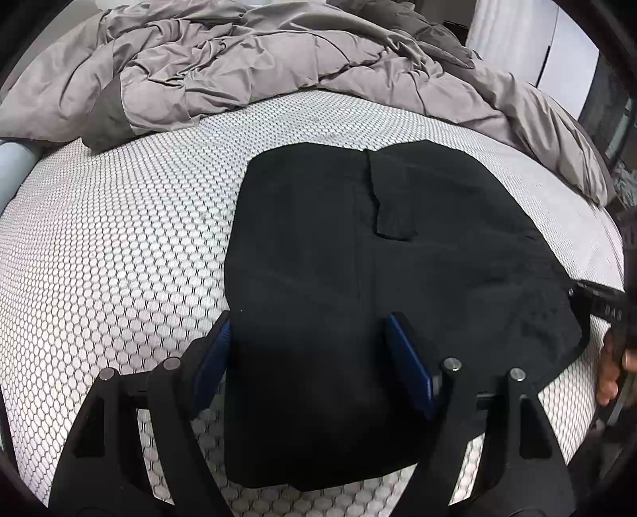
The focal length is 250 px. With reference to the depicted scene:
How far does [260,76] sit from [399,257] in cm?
39.0

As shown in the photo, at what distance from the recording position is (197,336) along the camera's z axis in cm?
12.8

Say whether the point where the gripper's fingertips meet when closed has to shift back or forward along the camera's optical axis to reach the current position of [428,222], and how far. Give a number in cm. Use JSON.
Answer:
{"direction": "forward", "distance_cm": 3.4}

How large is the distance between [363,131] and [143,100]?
346 mm

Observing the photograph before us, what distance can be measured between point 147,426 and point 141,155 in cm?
30.6

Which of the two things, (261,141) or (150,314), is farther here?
(261,141)

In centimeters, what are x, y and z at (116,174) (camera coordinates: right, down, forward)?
(-24.1, -9.7, 22.1)

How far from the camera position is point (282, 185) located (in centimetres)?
16.6

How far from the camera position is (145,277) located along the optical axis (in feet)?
0.482

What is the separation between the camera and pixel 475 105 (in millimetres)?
401

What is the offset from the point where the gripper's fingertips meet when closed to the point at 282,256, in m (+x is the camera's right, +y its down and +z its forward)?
(-0.016, -0.033, 0.005)

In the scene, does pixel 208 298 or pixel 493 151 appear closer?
pixel 208 298

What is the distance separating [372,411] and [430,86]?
0.579 meters

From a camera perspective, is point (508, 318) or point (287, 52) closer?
point (508, 318)

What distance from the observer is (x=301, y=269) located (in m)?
0.131

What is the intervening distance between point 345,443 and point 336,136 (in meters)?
0.329

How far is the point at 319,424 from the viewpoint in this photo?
86 mm

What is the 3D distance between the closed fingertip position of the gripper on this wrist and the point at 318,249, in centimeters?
3.8

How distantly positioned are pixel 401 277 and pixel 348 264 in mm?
31

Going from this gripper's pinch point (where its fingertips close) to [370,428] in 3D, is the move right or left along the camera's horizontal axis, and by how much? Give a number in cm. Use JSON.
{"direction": "right", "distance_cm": 2.6}

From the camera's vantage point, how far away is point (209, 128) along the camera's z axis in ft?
0.980

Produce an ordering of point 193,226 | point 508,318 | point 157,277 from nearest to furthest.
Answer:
point 508,318, point 157,277, point 193,226

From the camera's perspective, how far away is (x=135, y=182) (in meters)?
0.212

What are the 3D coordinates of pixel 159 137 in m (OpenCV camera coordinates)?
(-0.222, -0.168, 0.277)

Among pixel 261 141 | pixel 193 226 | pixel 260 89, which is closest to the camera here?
pixel 193 226

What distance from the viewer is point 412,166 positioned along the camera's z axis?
0.627 ft

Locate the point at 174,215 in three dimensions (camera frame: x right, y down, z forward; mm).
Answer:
(-119, -32, 188)
